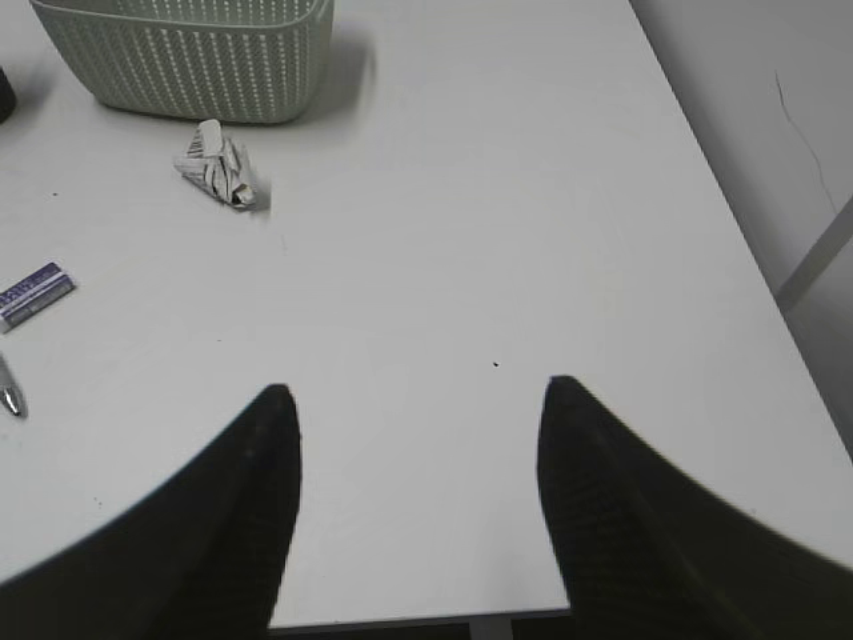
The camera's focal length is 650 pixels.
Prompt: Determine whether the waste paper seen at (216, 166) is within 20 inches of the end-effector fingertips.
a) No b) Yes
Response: b

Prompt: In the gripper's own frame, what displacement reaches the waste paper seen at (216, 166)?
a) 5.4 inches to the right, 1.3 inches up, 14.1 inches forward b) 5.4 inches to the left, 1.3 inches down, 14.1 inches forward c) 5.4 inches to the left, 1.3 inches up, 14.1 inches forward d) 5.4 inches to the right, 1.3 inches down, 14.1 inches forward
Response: b

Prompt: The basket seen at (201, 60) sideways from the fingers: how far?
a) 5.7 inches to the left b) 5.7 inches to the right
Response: a

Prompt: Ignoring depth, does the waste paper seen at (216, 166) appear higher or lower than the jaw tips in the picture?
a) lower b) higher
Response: b

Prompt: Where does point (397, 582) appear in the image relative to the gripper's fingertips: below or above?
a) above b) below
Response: b

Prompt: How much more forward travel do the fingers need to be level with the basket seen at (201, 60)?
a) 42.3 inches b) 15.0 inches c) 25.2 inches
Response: b

